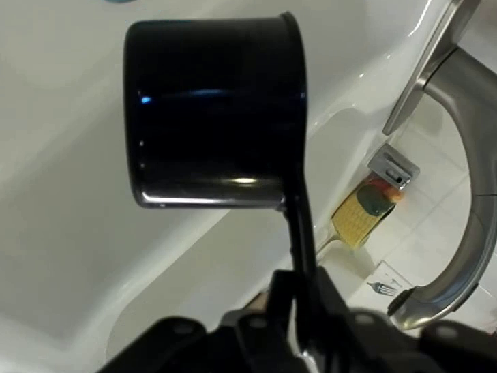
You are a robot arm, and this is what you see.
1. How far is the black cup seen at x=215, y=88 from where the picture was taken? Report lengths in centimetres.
around 14.6 cm
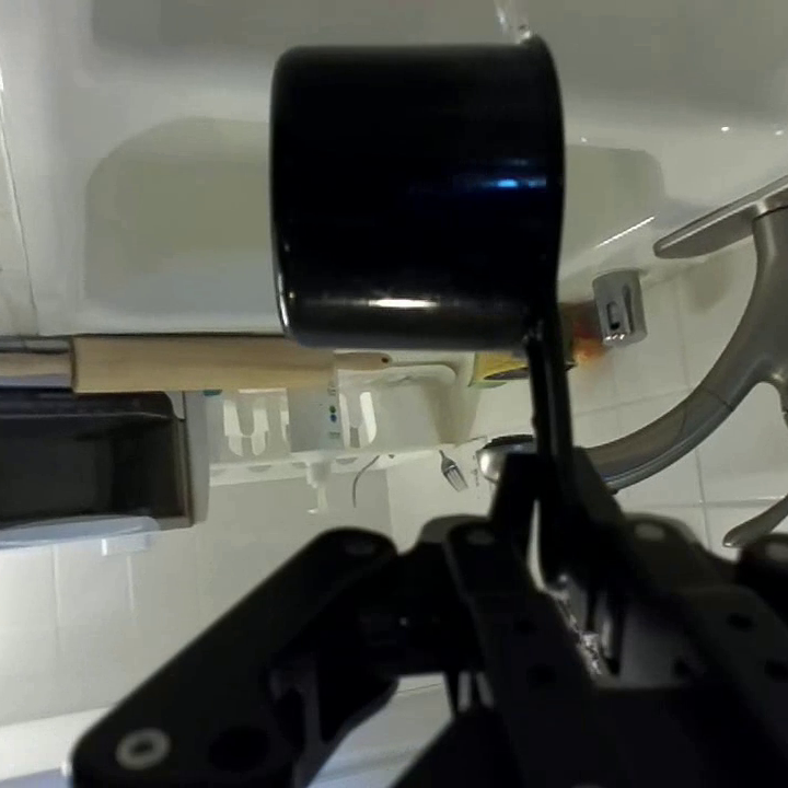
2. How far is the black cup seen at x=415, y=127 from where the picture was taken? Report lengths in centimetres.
around 14.2 cm
